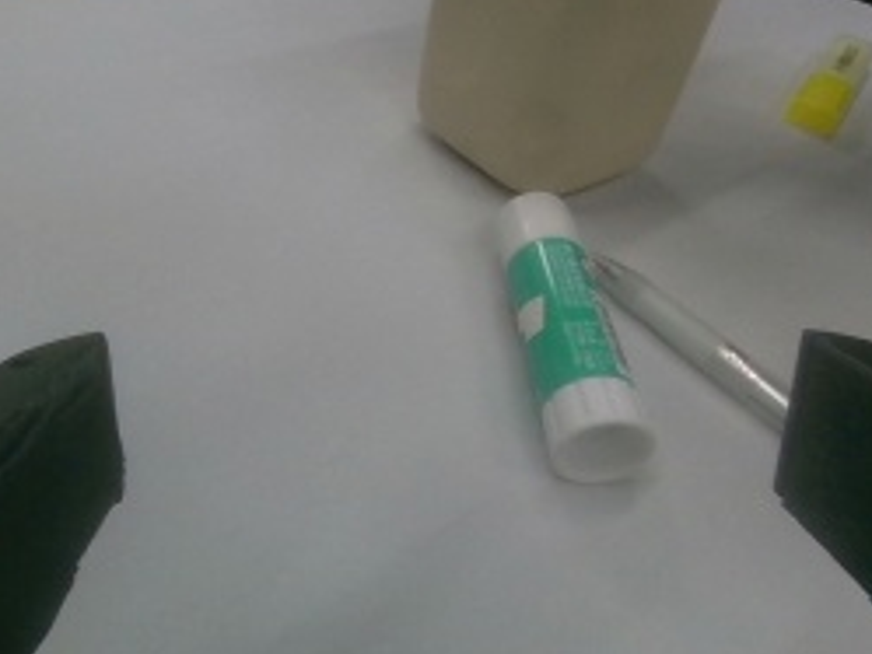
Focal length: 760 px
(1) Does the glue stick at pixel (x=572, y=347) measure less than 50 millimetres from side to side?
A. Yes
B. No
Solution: A
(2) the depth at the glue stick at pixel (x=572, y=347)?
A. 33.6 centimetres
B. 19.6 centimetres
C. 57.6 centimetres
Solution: B
